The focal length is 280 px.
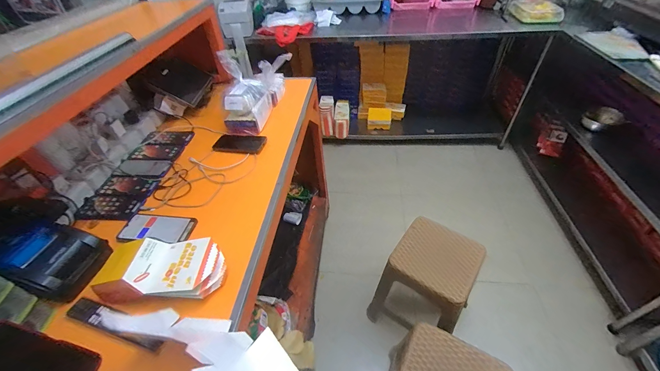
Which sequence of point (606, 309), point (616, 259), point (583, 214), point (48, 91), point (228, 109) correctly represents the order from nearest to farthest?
point (48, 91)
point (228, 109)
point (606, 309)
point (616, 259)
point (583, 214)

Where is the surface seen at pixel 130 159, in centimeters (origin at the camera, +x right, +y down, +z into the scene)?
(-59.2, -7.6, 84.3)

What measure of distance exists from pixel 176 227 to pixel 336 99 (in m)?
1.59

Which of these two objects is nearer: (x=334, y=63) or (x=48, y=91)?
(x=48, y=91)

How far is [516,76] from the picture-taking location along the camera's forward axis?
1938mm

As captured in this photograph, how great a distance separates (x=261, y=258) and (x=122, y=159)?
0.54m

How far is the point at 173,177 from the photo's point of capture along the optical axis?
2.596 feet

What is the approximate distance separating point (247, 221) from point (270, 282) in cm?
67.0

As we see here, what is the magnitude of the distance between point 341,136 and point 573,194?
1.47 metres

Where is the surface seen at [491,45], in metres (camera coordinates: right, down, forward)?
(1.096, -0.953, 1.924)

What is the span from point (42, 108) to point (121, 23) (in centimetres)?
50.3

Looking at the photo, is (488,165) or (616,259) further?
(488,165)

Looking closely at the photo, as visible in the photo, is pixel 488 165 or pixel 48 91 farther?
pixel 488 165

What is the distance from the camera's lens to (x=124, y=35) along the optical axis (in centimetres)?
66.7

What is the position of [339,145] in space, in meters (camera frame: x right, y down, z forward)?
(0.071, -0.299, 2.121)

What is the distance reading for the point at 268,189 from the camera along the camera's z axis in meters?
0.81

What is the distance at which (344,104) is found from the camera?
6.632 feet

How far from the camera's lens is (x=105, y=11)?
0.86 metres

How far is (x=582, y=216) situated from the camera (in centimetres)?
166.4

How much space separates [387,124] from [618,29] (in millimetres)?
1196

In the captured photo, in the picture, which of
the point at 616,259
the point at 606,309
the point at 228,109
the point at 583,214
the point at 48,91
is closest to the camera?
the point at 48,91

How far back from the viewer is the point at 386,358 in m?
1.16

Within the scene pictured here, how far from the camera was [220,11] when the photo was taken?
1.36m
